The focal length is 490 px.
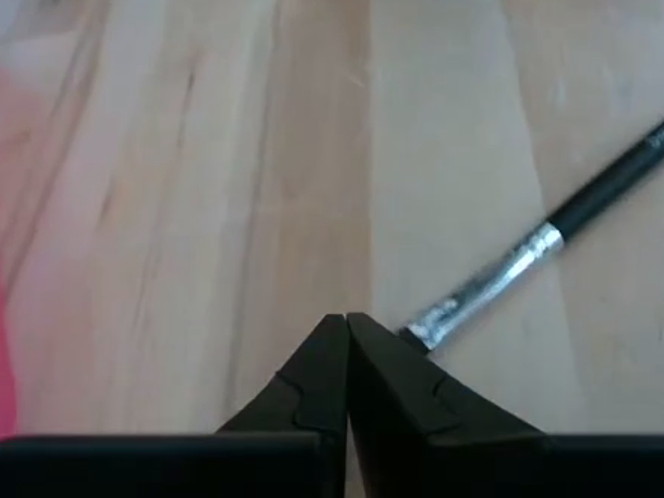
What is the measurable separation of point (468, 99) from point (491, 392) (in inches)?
3.35

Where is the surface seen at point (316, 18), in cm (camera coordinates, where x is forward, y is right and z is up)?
(17.8, -0.6, 8.5)

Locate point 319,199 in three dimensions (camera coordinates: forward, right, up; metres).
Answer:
(0.138, -0.004, 0.014)

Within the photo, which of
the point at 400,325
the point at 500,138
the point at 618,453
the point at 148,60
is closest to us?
the point at 618,453

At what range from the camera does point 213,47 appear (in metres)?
0.18

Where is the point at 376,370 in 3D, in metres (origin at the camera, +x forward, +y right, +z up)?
(0.078, 0.007, -0.019)

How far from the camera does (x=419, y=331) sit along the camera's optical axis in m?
0.11

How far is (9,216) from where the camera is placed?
161 mm

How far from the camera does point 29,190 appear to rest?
16.6 cm

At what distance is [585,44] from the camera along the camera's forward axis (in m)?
0.15

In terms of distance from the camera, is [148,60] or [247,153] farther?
[148,60]

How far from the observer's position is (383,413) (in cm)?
7.4

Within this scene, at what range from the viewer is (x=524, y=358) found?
10.6cm

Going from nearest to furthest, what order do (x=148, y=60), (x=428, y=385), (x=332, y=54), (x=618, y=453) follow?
(x=618, y=453), (x=428, y=385), (x=332, y=54), (x=148, y=60)

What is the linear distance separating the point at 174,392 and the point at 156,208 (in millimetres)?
60

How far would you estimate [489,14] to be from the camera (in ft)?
0.53

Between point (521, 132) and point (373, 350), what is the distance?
83 millimetres

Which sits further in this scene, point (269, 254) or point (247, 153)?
point (247, 153)

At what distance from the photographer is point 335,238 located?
13.0 centimetres

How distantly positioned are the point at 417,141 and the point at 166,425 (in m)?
0.10

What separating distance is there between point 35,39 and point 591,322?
0.25 metres

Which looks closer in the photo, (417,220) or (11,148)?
(417,220)

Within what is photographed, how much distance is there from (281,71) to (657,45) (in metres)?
0.11
